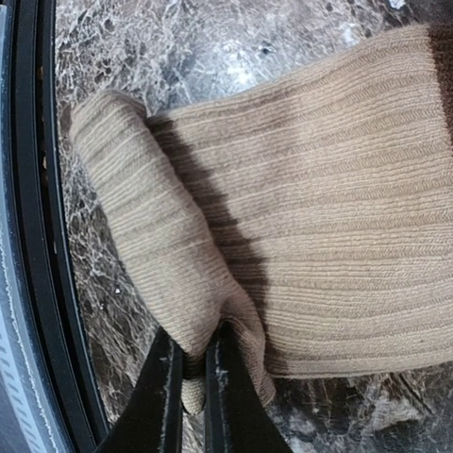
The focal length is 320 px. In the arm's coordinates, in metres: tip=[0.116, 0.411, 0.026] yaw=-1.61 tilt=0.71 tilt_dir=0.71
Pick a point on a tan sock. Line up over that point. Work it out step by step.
Tan sock: pixel (321, 203)
Going straight down, the gripper lands at: (195, 342)
Offset right in the picture ≈ 0.028 m
Offset up in the picture ≈ 0.036 m
Picture right, in the arm's axes = (cos(yaw), sin(yaw)) = (cos(-1.61), sin(-1.61)) = (-0.039, -0.999)
Picture up, in the arm's axes = (-sin(yaw), cos(yaw)) = (0.999, -0.039)
Move = offset right × picture right + offset up × picture up = 0.028 × (-0.039, -0.999) + 0.036 × (0.999, -0.039) = (0.035, -0.029) m
Target = tip + move = (0.116, 0.411) + (0.035, -0.029) = (0.151, 0.382) m
Distance to move = √(0.035² + (-0.029)²) = 0.045 m
Lined up before moving (within 0.02 m)? 0.045 ≥ 0.02, so no
